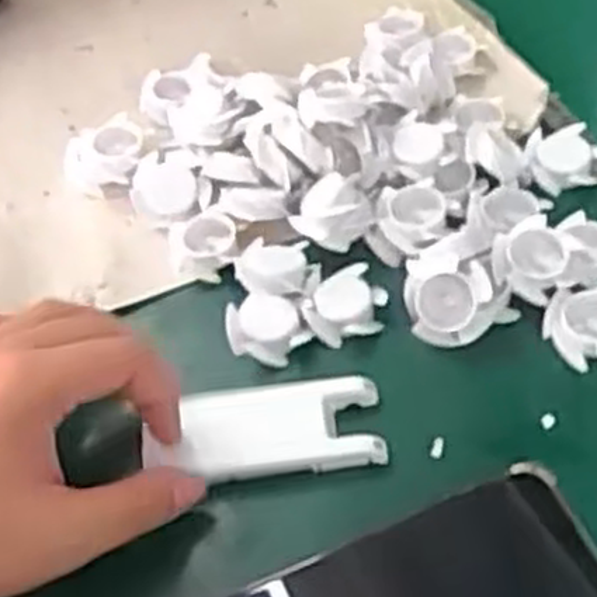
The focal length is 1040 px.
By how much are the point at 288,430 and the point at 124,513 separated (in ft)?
0.271

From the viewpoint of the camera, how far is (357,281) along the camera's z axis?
0.504 metres

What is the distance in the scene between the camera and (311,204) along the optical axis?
523 mm

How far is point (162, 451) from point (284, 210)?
0.144 metres

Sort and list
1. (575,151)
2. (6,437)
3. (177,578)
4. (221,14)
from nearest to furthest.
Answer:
(6,437), (177,578), (575,151), (221,14)

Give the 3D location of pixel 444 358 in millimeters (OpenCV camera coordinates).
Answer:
(68, 27, 487)

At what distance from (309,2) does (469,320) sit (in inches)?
11.16

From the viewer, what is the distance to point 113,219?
56.4cm

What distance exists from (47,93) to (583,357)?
0.369 metres

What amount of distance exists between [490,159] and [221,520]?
0.227 m

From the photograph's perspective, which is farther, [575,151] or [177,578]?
[575,151]

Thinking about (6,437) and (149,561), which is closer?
(6,437)

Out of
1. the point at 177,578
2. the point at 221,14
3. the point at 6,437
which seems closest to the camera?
the point at 6,437

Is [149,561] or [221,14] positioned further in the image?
[221,14]

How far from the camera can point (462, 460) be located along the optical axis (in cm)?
45.3

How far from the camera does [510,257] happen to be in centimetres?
48.5

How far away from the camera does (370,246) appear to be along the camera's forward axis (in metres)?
0.522

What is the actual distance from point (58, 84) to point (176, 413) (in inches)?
11.41

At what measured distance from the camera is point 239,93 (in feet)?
1.849

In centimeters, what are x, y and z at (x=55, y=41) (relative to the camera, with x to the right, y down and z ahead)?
(-16.0, -17.0, 67.6)

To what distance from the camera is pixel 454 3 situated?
2.107 ft

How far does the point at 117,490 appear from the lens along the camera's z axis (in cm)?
41.2

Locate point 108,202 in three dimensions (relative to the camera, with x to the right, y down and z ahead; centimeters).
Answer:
(-10.4, -5.3, 57.1)
